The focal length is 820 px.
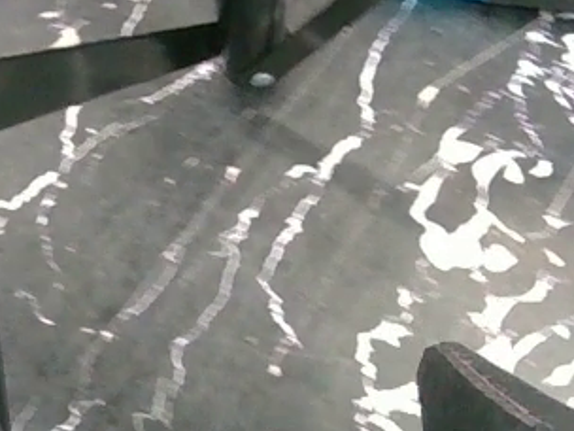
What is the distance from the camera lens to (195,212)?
23.7 cm

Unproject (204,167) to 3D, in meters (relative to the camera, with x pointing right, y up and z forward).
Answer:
(-0.025, 0.014, 0.242)

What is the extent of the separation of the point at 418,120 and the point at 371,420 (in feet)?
0.294

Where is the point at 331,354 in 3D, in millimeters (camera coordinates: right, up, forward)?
(12, -38, 224)

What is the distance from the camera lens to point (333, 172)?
0.794 feet

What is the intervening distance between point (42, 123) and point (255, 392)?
0.340 feet

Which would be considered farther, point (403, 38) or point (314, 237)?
point (403, 38)

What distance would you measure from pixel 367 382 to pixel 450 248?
4.5 centimetres

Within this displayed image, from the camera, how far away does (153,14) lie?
26.0cm

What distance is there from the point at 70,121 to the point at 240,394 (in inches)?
3.82

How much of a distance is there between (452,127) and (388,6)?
45 mm

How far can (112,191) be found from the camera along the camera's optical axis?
0.239m

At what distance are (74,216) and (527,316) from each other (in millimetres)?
131

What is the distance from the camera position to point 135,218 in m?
0.236

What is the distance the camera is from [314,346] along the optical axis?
0.225 m

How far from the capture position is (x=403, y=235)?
236 millimetres

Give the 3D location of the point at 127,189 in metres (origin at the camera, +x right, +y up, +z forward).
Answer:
(-0.047, 0.007, 0.239)

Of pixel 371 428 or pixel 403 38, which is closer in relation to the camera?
pixel 371 428

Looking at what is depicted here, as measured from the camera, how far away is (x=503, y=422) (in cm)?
10.7

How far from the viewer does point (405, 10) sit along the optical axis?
261 mm

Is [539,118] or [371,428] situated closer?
[371,428]
